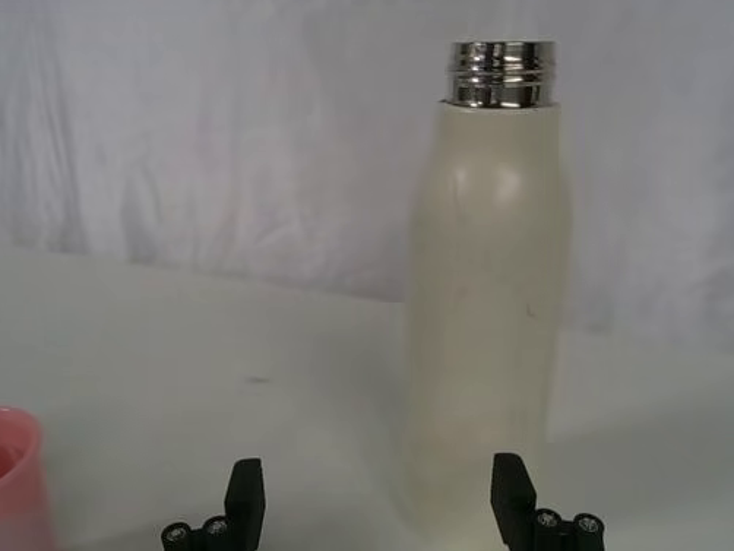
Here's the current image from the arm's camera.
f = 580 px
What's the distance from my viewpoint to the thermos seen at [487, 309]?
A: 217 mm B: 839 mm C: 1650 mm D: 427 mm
A
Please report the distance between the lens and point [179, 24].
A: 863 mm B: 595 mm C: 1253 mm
B
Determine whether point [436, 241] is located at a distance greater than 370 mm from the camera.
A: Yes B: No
B
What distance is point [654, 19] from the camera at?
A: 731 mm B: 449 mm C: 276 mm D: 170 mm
B
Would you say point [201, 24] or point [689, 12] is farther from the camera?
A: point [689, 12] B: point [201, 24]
B
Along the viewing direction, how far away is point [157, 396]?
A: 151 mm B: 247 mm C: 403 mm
C
